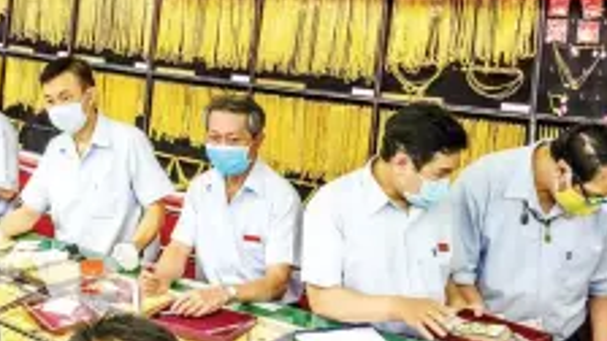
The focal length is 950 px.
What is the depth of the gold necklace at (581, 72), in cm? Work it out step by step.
Edges: (550, 54), (606, 54)
True size ≈ 23.8 cm
Size in the image = 606 - 550 = 56 px
Depth = focal length · true size / size in the image = 950 · 23.8 / 56 = 403.8 cm
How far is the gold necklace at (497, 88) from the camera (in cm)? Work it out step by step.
Edges: (464, 76), (525, 79)
True size ≈ 26.9 cm
Size in the image = √((525 - 464)² + (79 - 76)²) = 61 px
Depth = focal length · true size / size in the image = 950 · 26.9 / 61 = 418.9 cm
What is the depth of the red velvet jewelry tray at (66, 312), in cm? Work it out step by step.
Edges: (37, 323), (86, 304)
True size ≈ 15.8 cm
Size in the image = √((86 - 37)² + (323 - 304)²) = 53 px
Depth = focal length · true size / size in the image = 950 · 15.8 / 53 = 283.2 cm
